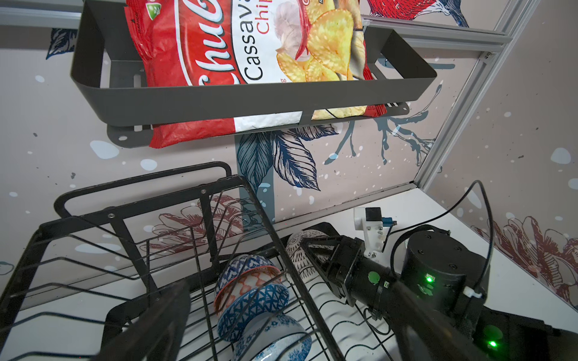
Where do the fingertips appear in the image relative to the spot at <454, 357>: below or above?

The fingertips appear above the spot at <454, 357> in the image.

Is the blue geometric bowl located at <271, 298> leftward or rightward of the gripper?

Left.

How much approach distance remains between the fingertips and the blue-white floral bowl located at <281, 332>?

About 3.3 inches along the axis.

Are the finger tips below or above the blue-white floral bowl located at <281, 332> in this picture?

In the picture, the finger tips are above the blue-white floral bowl located at <281, 332>.

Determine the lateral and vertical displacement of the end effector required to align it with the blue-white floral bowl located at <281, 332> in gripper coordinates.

You'd move 0.2 inches left and 7.5 inches down.

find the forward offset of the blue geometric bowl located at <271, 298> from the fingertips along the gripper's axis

Estimated 5.1 inches.

